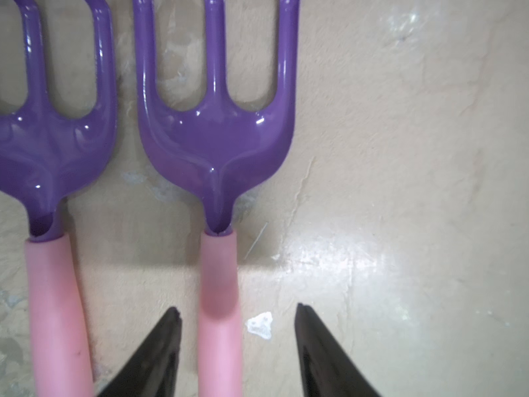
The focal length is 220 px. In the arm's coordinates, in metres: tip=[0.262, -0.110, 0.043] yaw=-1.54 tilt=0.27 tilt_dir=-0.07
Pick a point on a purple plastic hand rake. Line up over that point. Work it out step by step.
Purple plastic hand rake: at (37, 153)
Where the gripper would land: (240, 302)
Gap right in the picture: about -0.093 m
Gap up in the picture: about 0.065 m
Picture right, in the arm's axes = (cos(yaw), sin(yaw)) = (cos(-1.54), sin(-1.54)) = (0.031, -1.000)
Picture up, in the arm's axes = (-sin(yaw), cos(yaw)) = (1.000, 0.031)
Move = gap right * picture right + gap up * picture up = -0.093 * (0.031, -1.000) + 0.065 * (1.000, 0.031) = (0.062, 0.095) m
New position = tip + move = (0.262, -0.110) + (0.062, 0.095) = (0.324, -0.015) m
Distance to move = sqrt(0.062^2 + 0.095^2) = 0.113 m
Already lined up (within 0.02 m)? 0.113 >= 0.02, so no
